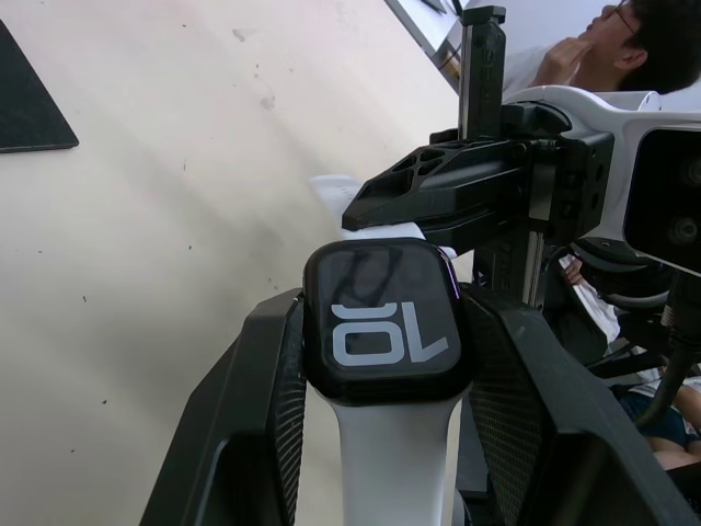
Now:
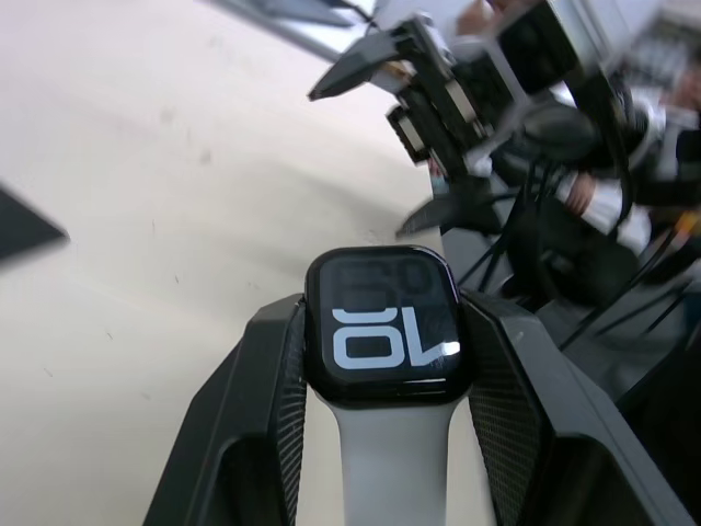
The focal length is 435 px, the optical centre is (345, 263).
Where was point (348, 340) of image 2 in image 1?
moved
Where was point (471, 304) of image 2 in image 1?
on the gripper
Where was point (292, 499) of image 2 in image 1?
on the gripper
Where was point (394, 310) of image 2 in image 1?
moved
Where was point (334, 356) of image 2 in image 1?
moved
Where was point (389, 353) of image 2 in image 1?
moved
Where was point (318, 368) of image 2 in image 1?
on the gripper
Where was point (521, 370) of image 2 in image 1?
on the gripper
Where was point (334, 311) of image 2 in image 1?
moved
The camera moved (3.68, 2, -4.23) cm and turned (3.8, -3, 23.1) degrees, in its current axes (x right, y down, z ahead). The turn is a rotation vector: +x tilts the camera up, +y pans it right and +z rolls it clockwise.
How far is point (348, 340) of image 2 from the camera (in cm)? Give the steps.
In image 1: it moved, so can't triangulate
Depth by eye ≈ 8.8 cm
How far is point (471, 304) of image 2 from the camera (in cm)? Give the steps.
In image 1: it moves with the camera, so can't triangulate
Depth by eye ≈ 9.2 cm
